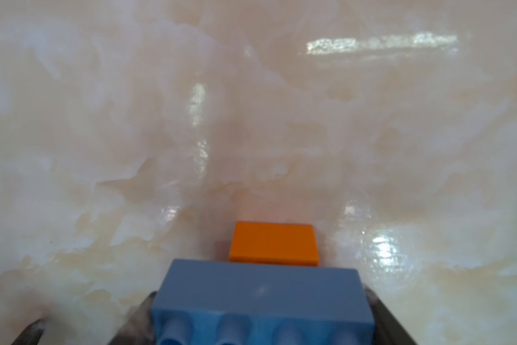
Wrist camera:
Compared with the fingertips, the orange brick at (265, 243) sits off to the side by 4mm right.
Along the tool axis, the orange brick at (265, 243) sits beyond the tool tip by 15mm.
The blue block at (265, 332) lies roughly 25mm from the fingertips.
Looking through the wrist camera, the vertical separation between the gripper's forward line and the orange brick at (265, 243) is 16mm up.
